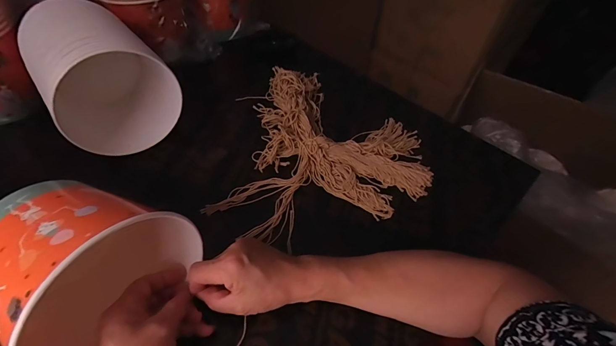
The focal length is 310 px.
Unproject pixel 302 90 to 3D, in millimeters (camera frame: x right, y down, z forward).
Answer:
(-10, -152, 569)

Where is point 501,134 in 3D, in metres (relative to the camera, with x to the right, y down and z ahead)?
(0.373, -0.074, 0.594)

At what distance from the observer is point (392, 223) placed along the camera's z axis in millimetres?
426

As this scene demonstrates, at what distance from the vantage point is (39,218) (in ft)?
0.825

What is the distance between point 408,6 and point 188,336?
135.2 cm

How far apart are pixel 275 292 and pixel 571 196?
2.024ft

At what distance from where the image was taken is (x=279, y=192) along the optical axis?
45.0cm

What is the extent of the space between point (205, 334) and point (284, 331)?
0.083 meters

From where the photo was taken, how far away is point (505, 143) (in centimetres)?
60.3

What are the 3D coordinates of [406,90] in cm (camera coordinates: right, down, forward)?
(46.9, -39.5, 146.3)

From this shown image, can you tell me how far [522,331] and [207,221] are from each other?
1.195 ft

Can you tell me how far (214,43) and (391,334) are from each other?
64.6cm

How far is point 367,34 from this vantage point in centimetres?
148.6

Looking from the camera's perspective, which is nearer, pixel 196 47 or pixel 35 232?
pixel 35 232

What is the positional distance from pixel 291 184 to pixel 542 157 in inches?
38.88

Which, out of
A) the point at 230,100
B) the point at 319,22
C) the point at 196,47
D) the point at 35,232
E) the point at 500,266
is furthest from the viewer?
the point at 319,22

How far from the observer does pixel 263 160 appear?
48.8cm

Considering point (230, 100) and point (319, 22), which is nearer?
point (230, 100)

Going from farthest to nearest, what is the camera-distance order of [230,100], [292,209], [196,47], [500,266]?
[196,47], [230,100], [292,209], [500,266]

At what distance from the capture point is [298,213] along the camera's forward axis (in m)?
0.435

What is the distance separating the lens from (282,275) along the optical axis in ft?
1.031

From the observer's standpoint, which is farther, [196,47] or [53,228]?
[196,47]

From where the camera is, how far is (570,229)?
584mm
